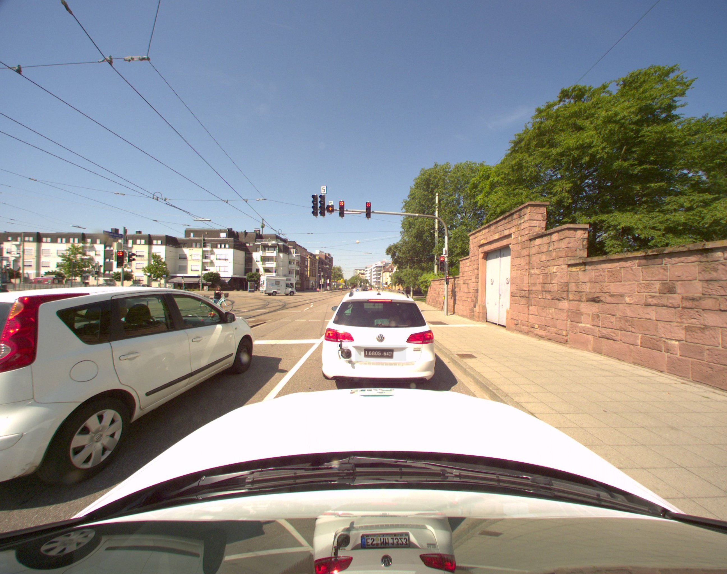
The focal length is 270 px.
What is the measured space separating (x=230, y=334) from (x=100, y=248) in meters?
82.6

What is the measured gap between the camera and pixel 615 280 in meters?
5.18

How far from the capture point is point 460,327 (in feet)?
32.3

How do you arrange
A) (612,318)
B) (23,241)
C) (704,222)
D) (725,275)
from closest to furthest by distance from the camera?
(725,275), (612,318), (704,222), (23,241)

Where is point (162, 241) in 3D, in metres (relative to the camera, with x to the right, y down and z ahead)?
(-46.81, -9.78, 61.73)

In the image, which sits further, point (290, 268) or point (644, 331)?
point (290, 268)

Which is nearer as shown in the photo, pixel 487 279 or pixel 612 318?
pixel 612 318

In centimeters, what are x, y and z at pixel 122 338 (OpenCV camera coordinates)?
(-227, 48, 252)

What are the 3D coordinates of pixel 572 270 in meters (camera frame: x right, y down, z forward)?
(4.70, -0.34, 6.28)

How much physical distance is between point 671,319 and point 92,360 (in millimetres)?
7247

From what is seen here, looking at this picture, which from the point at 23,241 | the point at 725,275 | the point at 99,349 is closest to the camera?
the point at 99,349

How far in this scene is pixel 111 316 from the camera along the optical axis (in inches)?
99.2

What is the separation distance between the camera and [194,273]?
64.7m

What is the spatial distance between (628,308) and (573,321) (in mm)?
1390

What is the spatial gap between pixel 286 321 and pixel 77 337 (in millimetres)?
9594

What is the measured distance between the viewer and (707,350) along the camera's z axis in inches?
147

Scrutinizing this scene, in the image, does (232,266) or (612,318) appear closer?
(612,318)

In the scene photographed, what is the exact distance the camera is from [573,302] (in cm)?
623

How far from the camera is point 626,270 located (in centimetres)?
496

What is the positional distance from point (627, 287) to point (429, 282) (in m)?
16.4

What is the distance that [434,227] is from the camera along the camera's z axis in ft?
90.3

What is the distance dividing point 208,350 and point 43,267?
3657 inches

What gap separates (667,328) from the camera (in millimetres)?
4270
